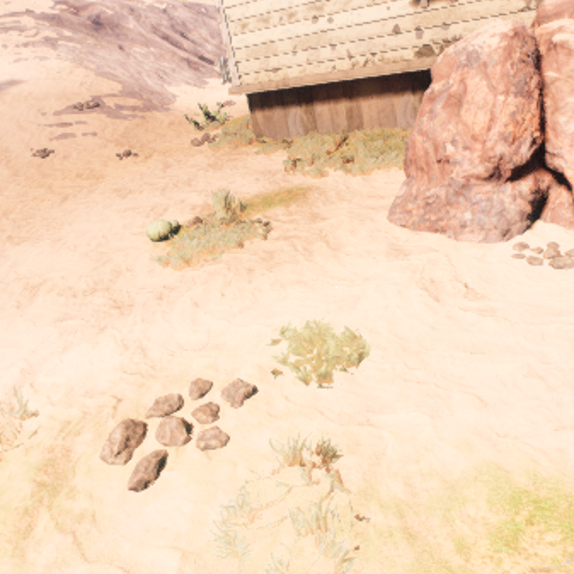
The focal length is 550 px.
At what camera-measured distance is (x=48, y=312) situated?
5.08 m

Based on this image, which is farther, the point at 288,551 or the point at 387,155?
the point at 387,155

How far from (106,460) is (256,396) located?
0.94m

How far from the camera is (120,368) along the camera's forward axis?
3946 mm

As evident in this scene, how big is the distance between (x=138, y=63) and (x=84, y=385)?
18231 mm

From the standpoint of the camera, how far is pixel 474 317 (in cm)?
366

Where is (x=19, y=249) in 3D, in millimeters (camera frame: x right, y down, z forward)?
(-3515, -496, 6991)

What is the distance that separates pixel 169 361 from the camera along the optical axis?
3900 mm

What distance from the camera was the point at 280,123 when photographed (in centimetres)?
965

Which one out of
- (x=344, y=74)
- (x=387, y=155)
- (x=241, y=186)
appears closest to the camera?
(x=387, y=155)

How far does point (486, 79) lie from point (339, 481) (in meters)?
3.42

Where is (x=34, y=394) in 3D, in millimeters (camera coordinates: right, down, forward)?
(-1805, 762, 3827)

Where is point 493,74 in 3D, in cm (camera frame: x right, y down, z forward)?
(163, -170, 439)

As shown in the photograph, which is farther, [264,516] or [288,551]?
[264,516]

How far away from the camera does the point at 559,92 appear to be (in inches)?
179

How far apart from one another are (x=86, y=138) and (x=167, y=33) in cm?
1311

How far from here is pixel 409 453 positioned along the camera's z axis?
2733 mm

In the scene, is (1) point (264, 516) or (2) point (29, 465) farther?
(2) point (29, 465)

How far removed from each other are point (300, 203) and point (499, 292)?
3.05 meters

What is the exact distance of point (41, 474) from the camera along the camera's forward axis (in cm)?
307

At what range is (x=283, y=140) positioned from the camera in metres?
9.45

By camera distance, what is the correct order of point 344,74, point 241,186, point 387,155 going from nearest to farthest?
1. point 387,155
2. point 241,186
3. point 344,74

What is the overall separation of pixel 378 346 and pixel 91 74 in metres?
15.5
